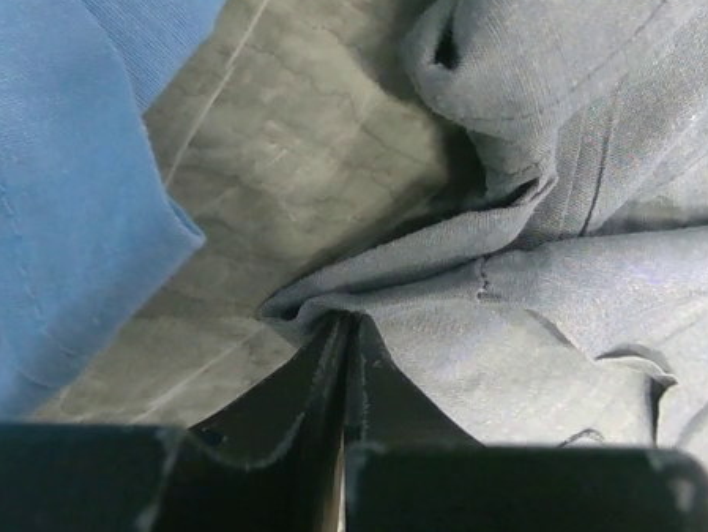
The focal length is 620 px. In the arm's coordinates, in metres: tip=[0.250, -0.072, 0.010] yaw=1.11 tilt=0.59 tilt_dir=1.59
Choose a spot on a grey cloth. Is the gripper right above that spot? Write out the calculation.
Grey cloth: at (618, 266)
Where the gripper would land: (341, 315)
Gap right in the picture ≈ 0.080 m
Gap up in the picture ≈ -0.005 m, after correcting for the viewing angle (in raw pixels, the point is above the landing spot)
Picture right, in the arm's axes = (cos(yaw), sin(yaw)) = (cos(1.11), sin(1.11)) = (0.445, 0.896)
Picture up, in the arm's axes = (-sin(yaw), cos(yaw)) = (-0.896, 0.445)
Move = gap right · picture right + gap up · picture up = 0.080 · (0.445, 0.896) + (-0.005) · (-0.896, 0.445) = (0.040, 0.069) m
New position = tip + move = (0.250, -0.072) + (0.040, 0.069) = (0.290, -0.003) m
Distance to move = √(0.040² + 0.069²) = 0.080 m
Lined up (within 0.02 m)? 0.080 ≥ 0.02, so no
